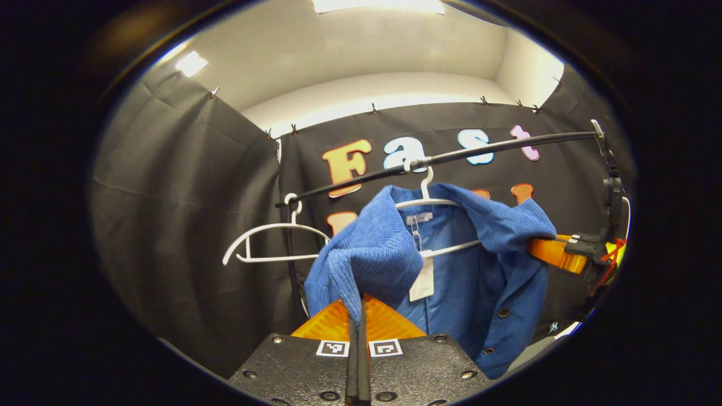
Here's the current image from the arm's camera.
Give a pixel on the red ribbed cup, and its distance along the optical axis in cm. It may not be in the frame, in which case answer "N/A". N/A
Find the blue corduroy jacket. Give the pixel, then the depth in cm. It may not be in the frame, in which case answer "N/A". <462, 265>, 27.1 cm
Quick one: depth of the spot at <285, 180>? ~96.9 cm.
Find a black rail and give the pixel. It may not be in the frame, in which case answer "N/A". <496, 147>
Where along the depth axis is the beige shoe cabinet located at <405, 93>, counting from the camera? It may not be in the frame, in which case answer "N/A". N/A
